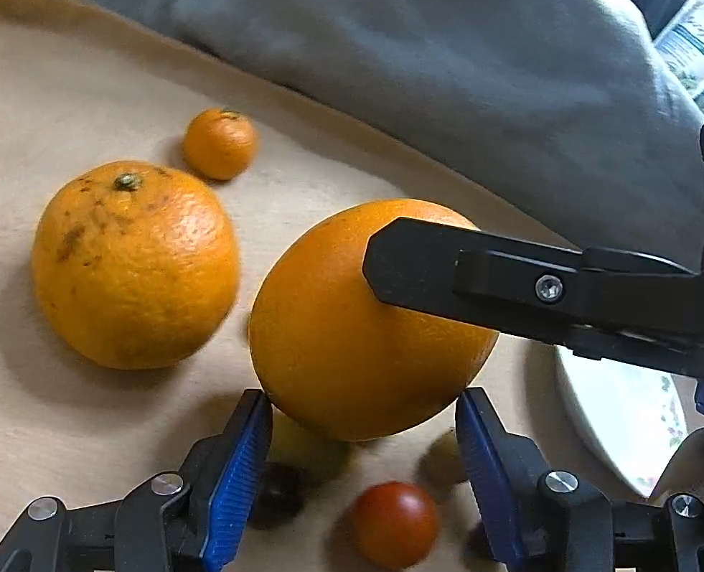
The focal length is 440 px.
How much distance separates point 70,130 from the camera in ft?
0.568

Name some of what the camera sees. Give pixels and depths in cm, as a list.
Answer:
- dark fruit (275, 494): 12.6 cm
- red cherry tomato (394, 524): 12.8 cm
- small mandarin (221, 142): 19.3 cm

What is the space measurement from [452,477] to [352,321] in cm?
11.8

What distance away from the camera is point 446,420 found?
19.7 centimetres

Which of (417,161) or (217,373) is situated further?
(417,161)

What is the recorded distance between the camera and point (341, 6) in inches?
8.32

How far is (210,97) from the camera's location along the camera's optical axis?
235mm

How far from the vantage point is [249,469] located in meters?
0.097

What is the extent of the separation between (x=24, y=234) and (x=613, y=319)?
189 millimetres

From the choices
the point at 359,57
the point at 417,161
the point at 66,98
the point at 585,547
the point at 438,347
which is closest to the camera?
the point at 585,547

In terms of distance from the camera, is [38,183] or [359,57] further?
[359,57]

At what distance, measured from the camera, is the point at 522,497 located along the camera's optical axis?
0.072m

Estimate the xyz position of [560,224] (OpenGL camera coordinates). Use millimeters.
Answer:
(172, 51, -334)

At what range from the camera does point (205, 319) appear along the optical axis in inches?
5.00

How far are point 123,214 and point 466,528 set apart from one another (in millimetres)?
177

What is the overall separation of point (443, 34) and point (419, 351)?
20.9cm

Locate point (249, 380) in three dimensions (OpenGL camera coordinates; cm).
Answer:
(-3.9, -3.5, -16.1)

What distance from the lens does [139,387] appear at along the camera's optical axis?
13.6 centimetres
